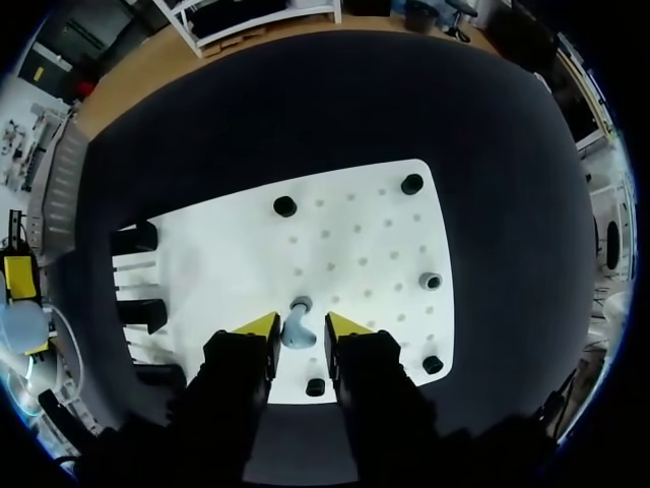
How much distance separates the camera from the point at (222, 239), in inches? 5.5 inches
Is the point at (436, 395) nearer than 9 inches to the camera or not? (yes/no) yes
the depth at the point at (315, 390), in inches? 4.6 inches
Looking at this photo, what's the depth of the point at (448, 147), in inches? 5.2 inches
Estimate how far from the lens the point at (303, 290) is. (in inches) 5.1 inches
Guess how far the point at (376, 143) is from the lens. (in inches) 5.5 inches
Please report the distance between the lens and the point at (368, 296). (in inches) 4.9 inches
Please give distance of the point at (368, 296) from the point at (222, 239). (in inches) 4.0 inches
